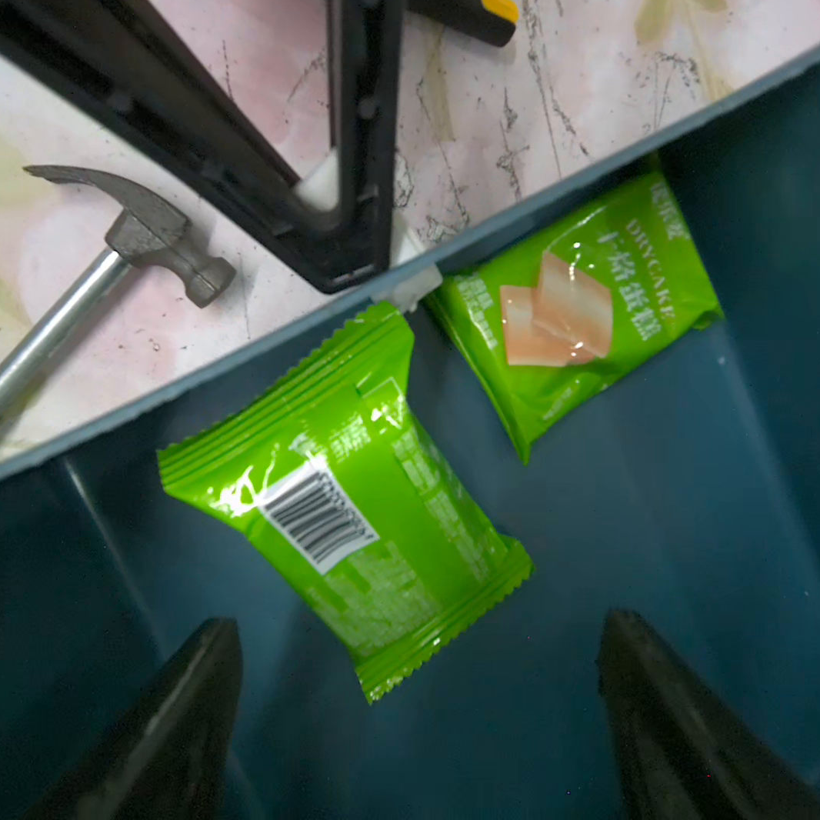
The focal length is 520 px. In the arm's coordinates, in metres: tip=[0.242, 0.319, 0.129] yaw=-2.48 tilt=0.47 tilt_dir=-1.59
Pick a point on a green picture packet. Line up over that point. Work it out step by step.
Green picture packet: pixel (572, 313)
Where the gripper would land: (391, 586)
Offset right in the picture ≈ 0.049 m
Offset up in the picture ≈ 0.057 m
Picture right, in the arm's axes = (cos(yaw), sin(yaw)) = (cos(-2.48), sin(-2.48)) = (-0.789, -0.614)
Picture up, in the arm's axes = (-sin(yaw), cos(yaw)) = (0.614, -0.789)
Move = offset right × picture right + offset up × picture up = 0.049 × (-0.789, -0.614) + 0.057 × (0.614, -0.789) = (-0.004, -0.075) m
Target = tip + move = (0.242, 0.319) + (-0.004, -0.075) = (0.238, 0.244) m
Distance to move = √((-0.004)² + (-0.075)²) = 0.075 m
Lined up before moving (within 0.02 m)? 0.075 ≥ 0.02, so no
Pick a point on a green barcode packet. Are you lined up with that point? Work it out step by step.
Green barcode packet: pixel (348, 505)
Where the gripper would land: (391, 586)
Offset right in the picture ≈ -0.011 m
Offset up in the picture ≈ 0.021 m
Picture right, in the arm's axes = (cos(yaw), sin(yaw)) = (cos(-2.48), sin(-2.48)) = (-0.789, -0.614)
Picture up, in the arm's axes = (-sin(yaw), cos(yaw)) = (0.614, -0.789)
Move = offset right × picture right + offset up × picture up = -0.011 × (-0.789, -0.614) + 0.021 × (0.614, -0.789) = (0.022, -0.010) m
Target = tip + move = (0.242, 0.319) + (0.022, -0.010) = (0.264, 0.309) m
Distance to move = √(0.022² + (-0.010)²) = 0.024 m
Lined up (within 0.02 m)? 0.024 ≥ 0.02, so no
